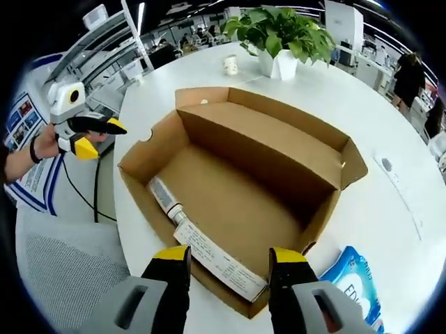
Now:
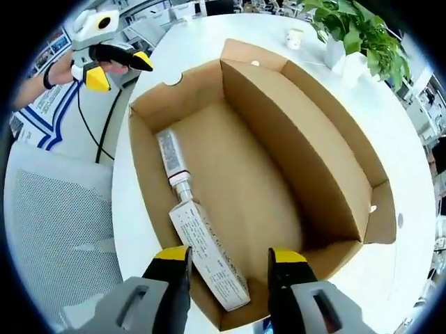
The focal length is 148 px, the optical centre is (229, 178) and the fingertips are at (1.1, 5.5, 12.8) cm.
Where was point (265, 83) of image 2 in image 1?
[219, 116]
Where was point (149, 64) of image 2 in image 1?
[122, 128]
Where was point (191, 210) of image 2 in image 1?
[189, 226]
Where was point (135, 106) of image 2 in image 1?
[123, 165]
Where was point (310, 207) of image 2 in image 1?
[287, 191]
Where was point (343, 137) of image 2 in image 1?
[299, 128]
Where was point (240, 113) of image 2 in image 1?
[208, 148]
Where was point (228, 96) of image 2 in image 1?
[192, 137]
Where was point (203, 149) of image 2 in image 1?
[188, 185]
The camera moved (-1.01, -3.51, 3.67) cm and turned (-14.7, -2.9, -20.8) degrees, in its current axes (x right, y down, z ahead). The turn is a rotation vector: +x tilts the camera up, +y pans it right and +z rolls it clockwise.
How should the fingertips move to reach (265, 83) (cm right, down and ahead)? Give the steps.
Same point in image 1: (219, 116)
Lens distortion: too large to triangulate
Depth by eye ≈ 15.8 cm
Right of the camera ≈ 4.7 cm
Down from the camera ≈ -12.4 cm
Offset = (right, down, depth) − fingertips = (4.7, -12.4, 15.8) − (1.1, 5.5, 12.8) = (3.6, -17.9, 3.0) cm
Would the fingertips close on that exact spot? no
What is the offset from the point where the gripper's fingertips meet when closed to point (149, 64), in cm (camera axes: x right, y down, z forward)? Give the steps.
Same point in image 1: (122, 128)
Lens distortion: too large to triangulate
Depth by eye ≈ 14.5 cm
Right of the camera ≈ -11.9 cm
Down from the camera ≈ -17.2 cm
Offset = (right, down, depth) − fingertips = (-11.9, -17.2, 14.5) − (1.1, 5.5, 12.8) = (-13.0, -22.7, 1.7) cm
Would the fingertips close on that exact spot? no
